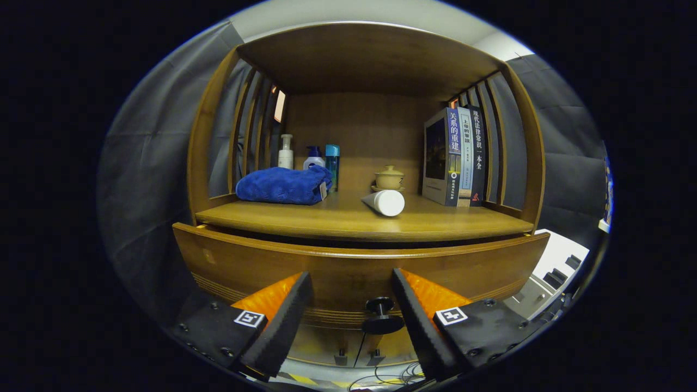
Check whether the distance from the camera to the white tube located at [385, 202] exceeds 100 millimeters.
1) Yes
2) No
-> 1
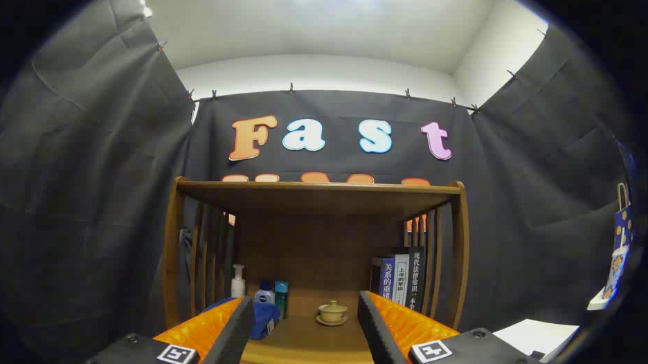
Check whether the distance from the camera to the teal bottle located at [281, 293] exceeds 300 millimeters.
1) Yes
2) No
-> 1
